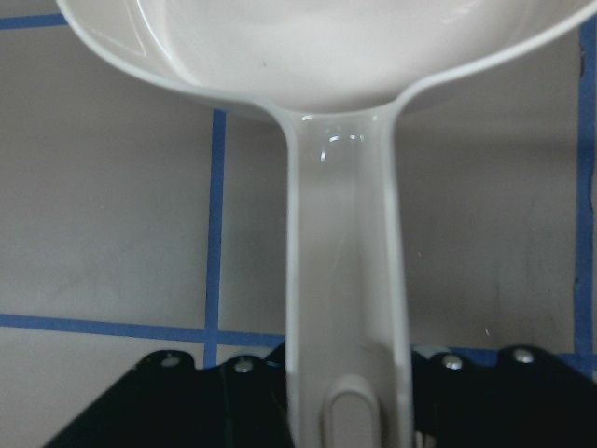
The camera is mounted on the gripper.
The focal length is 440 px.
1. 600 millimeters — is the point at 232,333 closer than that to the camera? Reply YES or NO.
YES
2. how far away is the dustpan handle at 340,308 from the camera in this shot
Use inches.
5.4 inches
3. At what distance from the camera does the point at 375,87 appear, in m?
0.186 meters
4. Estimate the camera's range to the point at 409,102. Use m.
0.131 meters
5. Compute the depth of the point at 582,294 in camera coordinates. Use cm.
25.7 centimeters
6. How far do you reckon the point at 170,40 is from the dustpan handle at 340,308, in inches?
5.5 inches
